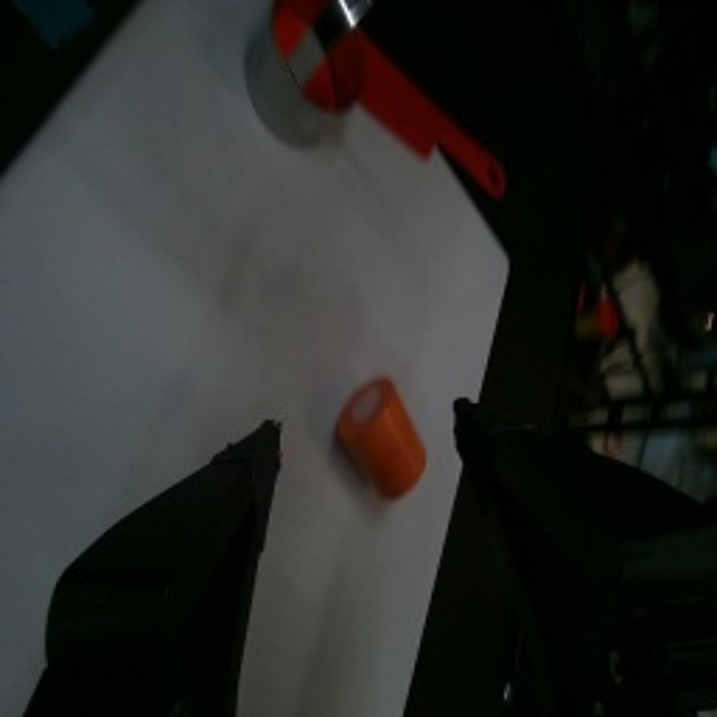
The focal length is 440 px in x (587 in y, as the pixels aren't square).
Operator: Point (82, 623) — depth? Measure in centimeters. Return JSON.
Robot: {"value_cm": 6.9}
